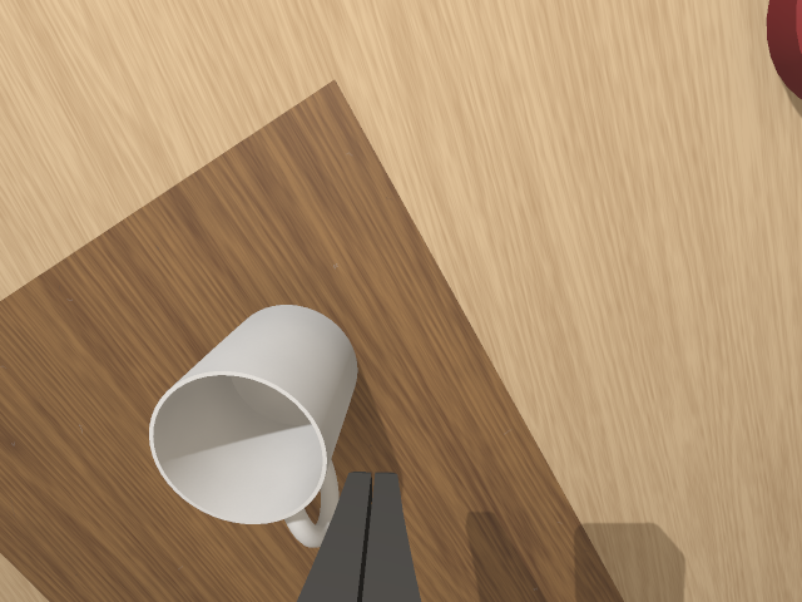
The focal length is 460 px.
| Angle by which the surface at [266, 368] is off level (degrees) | 90 |
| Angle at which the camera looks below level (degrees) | 70 |
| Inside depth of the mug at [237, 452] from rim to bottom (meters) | 0.073 |
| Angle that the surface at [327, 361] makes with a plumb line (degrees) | 0 |
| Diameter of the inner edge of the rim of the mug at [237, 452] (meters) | 0.072 |
